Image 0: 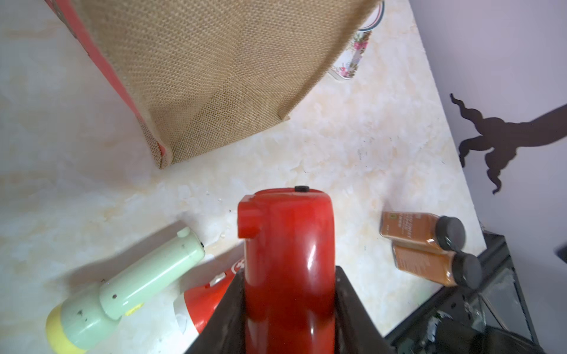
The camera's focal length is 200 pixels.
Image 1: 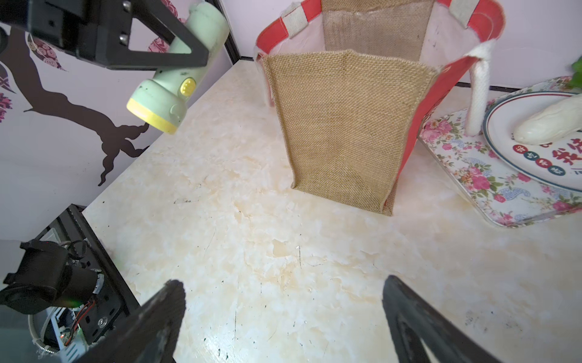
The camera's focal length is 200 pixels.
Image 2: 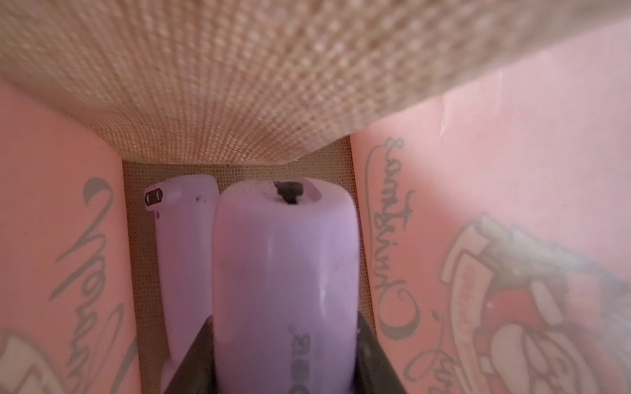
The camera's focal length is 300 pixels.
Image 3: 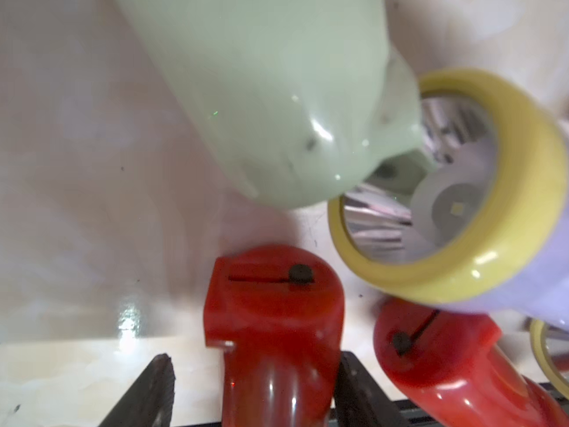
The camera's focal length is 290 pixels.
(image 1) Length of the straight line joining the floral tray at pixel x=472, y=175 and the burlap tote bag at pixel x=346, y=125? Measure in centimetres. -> 25.3 cm
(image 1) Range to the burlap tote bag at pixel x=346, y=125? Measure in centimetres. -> 27.4 cm
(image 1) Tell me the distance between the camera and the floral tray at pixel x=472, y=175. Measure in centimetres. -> 34.4 cm
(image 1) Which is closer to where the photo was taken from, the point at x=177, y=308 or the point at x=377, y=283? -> the point at x=177, y=308
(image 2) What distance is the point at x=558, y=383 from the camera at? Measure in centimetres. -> 14.0 cm
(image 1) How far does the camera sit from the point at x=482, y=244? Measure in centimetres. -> 29.4 cm
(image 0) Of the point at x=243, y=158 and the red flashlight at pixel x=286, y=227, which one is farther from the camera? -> the point at x=243, y=158
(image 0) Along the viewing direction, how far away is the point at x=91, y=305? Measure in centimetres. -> 16.5 cm
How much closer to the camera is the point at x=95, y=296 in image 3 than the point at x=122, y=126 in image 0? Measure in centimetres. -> 13.8 cm
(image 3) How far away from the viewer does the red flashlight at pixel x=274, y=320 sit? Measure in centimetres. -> 7.0 cm
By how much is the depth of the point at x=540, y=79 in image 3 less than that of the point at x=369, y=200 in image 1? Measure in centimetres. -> 26.0 cm
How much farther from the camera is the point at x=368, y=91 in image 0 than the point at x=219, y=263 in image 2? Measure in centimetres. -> 31.9 cm
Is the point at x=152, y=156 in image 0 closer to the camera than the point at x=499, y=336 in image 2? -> nope
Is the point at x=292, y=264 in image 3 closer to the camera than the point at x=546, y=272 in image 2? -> yep
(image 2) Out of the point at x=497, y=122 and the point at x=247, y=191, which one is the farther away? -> the point at x=497, y=122
